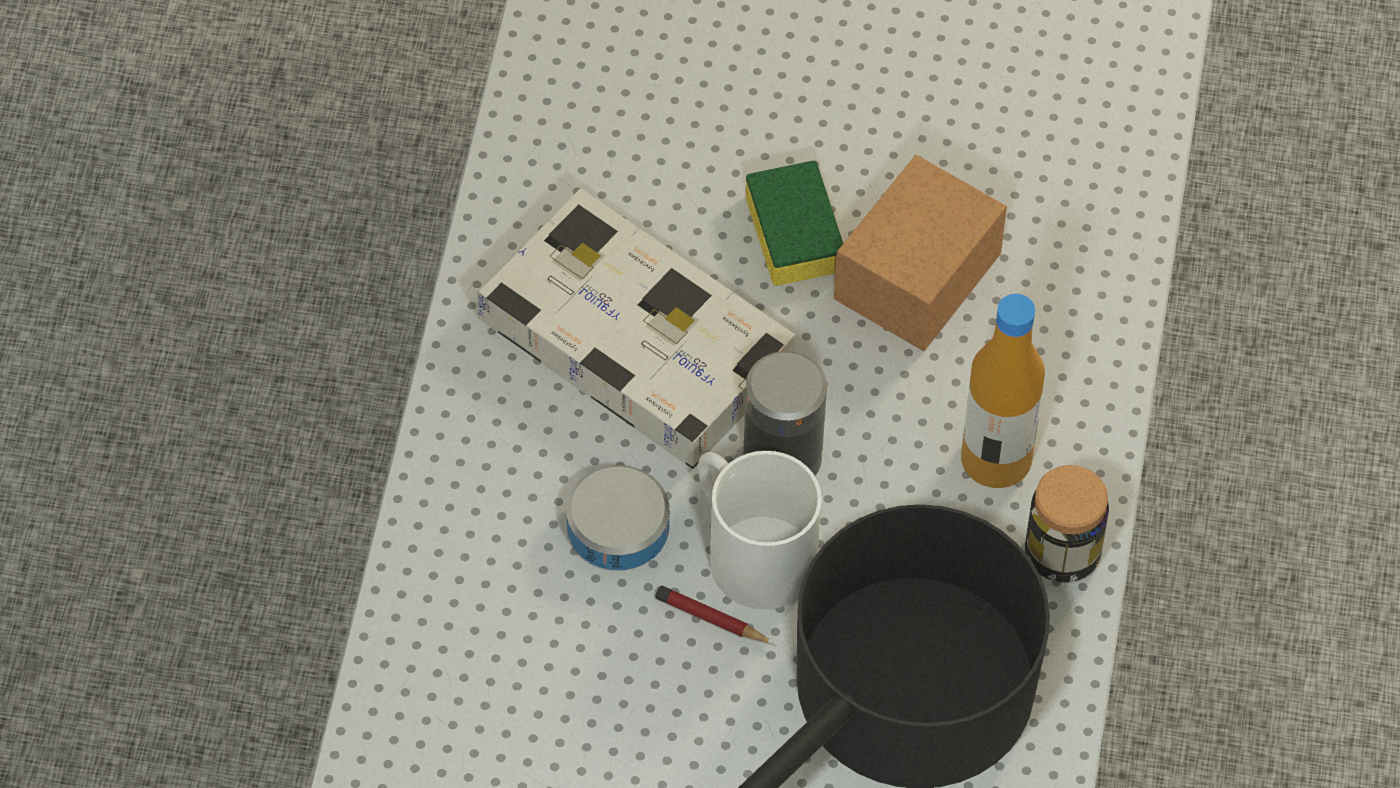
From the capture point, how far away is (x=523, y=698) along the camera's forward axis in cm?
371.6

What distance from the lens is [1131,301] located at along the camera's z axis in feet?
12.868

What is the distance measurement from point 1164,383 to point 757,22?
0.856 meters

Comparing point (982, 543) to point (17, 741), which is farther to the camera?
point (17, 741)

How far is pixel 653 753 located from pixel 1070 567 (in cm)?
37.5

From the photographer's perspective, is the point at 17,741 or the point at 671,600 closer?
the point at 671,600

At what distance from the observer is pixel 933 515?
3690 millimetres

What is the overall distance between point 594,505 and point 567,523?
2.7cm

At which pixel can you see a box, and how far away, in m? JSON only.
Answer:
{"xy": [919, 252], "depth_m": 3.855}

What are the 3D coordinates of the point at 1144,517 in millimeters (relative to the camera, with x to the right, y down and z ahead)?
(451, 125, 4655)

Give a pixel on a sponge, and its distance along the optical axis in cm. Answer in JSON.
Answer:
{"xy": [794, 222], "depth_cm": 391.8}

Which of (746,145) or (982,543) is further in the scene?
(746,145)

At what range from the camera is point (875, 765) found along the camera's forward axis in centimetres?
365.7

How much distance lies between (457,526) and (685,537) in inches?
7.44

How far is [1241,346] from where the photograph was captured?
4.763 metres

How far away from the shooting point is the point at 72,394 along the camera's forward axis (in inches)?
185.60

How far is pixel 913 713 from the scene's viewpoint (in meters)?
3.709

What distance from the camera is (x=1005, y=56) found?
4054mm

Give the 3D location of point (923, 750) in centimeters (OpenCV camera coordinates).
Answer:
(17.6, 28.1, 361.7)
